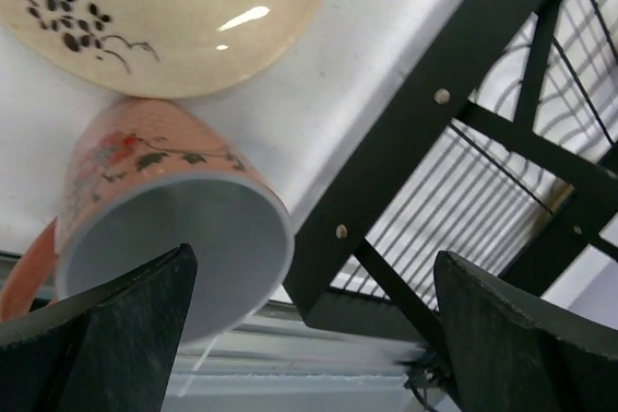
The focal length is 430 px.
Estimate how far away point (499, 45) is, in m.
0.218
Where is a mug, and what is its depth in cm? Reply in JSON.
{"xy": [155, 181], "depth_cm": 12.7}
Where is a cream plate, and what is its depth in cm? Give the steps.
Position in the image: (143, 18)
Edge pixels: (3, 19), (309, 19)
Size in pixels = 309 − 3 = 306 px
Physical size ≈ 12.7 cm
Distance from the camera = focal length × physical size / size in pixels = 430 × 12.7 / 306 = 17.8 cm
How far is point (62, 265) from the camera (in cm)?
12.6
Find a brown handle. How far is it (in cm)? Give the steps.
Position in the image: (34, 266)
Edge pixels: (15, 265), (43, 282)
Size in pixels = √((43 − 15)² + (282 − 265)²) = 33 px
Physical size ≈ 1.3 cm
Distance from the camera = focal length × physical size / size in pixels = 430 × 1.3 / 33 = 16.9 cm
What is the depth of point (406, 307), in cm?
21.5
